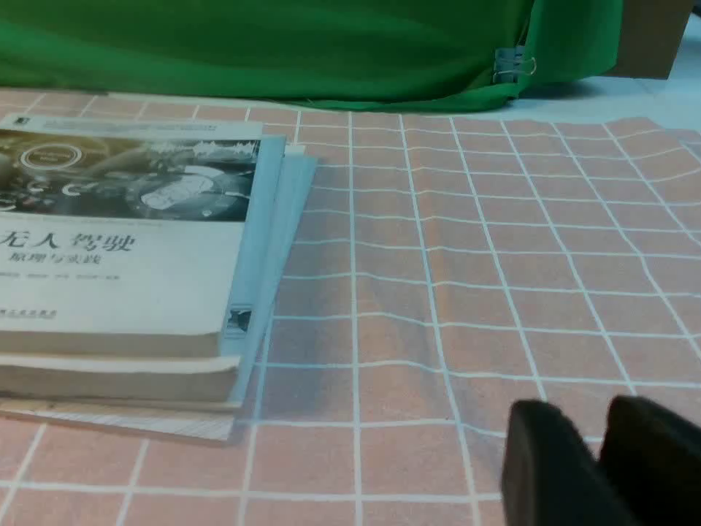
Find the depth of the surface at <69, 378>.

0.259 m

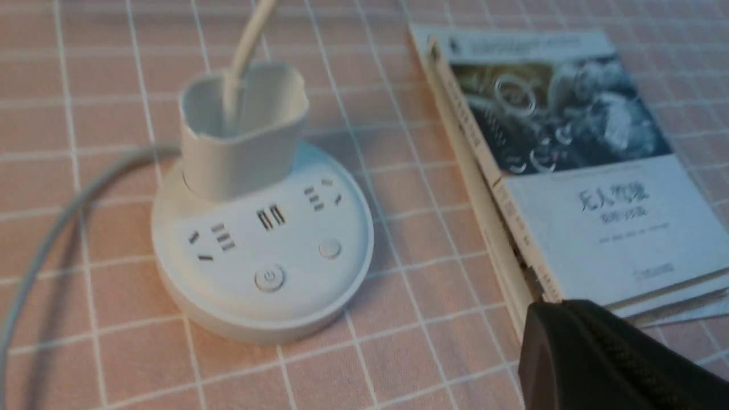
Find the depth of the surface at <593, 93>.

0.406 m

